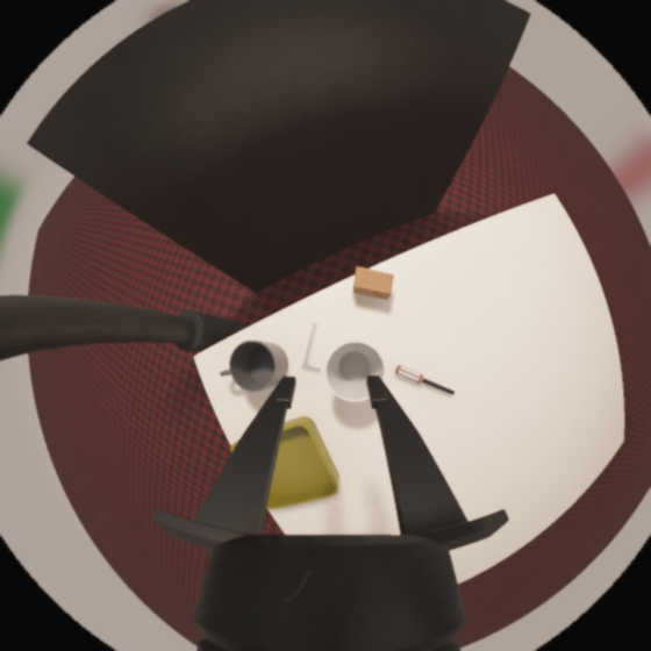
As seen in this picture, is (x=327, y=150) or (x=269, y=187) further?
(x=269, y=187)

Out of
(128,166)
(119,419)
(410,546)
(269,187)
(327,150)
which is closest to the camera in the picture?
(410,546)

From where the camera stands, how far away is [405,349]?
0.420 m

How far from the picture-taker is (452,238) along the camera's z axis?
43.1 centimetres

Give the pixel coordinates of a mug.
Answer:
(257, 365)

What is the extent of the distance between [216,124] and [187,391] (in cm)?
133.0

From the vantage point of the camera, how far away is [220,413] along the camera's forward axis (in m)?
0.442

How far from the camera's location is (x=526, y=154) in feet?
3.801

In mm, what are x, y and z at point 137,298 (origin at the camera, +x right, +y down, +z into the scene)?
(-1328, -193, 1332)

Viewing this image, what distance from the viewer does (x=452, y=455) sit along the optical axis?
386mm

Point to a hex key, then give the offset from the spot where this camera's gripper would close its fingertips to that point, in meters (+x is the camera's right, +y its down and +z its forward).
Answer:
(308, 351), offset (-0.034, 0.012, 0.277)

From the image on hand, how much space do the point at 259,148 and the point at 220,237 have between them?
1.090ft

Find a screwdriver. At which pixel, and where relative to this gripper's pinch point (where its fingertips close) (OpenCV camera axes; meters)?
(419,378), offset (0.160, 0.057, 0.241)

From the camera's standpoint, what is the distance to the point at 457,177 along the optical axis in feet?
3.911

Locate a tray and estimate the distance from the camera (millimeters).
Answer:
(301, 466), 411 millimeters

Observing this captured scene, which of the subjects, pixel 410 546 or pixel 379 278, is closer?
pixel 410 546

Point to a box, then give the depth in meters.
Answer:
(372, 283), 0.392 meters

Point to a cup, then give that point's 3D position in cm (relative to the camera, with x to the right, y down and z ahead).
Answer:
(352, 369), at (4.9, 7.8, 42.2)

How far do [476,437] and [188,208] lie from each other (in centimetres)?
84.4

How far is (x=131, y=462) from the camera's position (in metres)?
1.216

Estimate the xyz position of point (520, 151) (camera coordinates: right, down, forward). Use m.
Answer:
(1.649, -1.472, 1.166)

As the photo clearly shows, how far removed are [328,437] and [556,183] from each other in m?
2.537

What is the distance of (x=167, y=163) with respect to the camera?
13.33 inches
